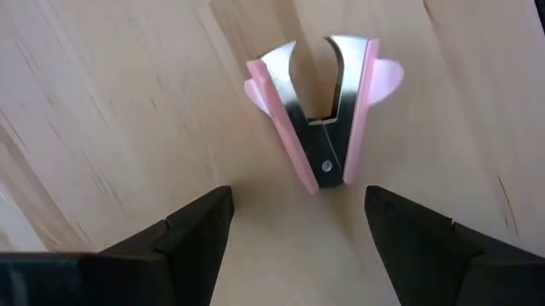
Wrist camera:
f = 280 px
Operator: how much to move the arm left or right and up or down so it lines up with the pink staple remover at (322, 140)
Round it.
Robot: Translate 1 cm to the right and 3 cm up.
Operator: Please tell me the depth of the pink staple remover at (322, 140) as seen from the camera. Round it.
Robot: Approximately 9 cm.
